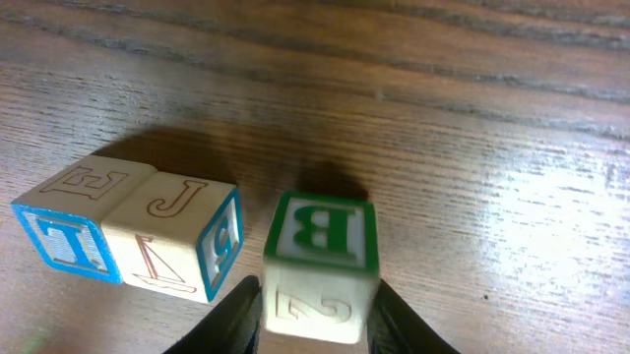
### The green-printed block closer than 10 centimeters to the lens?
Yes.

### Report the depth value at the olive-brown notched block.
No olive-brown notched block visible.

